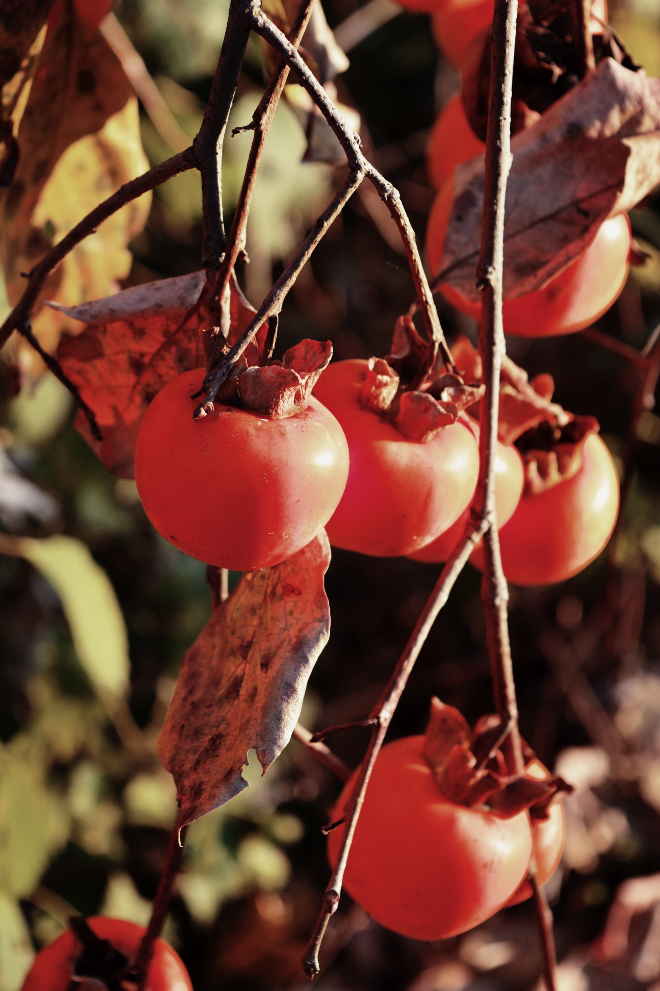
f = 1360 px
Width across the curled dry leaf @ (245, 679), please. Report lengths in centimeters. Format: JSON
=> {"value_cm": 4.0}
Width across the persimmon fruit @ (237, 478), please. Report lengths in centimeters. Format: JSON
=> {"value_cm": 5.9}
Width across the thin twig @ (381, 730), please. Report lengths in centimeters. Format: JSON
=> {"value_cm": 0.4}
How long is the thin twig @ (381, 730) from one end to the other, in centimeters? Format: JSON
=> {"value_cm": 15.6}
How long is the curled dry leaf @ (245, 679) from one end to the other, in centimeters? Format: JSON
=> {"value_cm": 10.5}
Which is more close to camera, the thin twig @ (381, 730) or the persimmon fruit @ (237, 478)? Format: JSON
=> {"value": "persimmon fruit"}
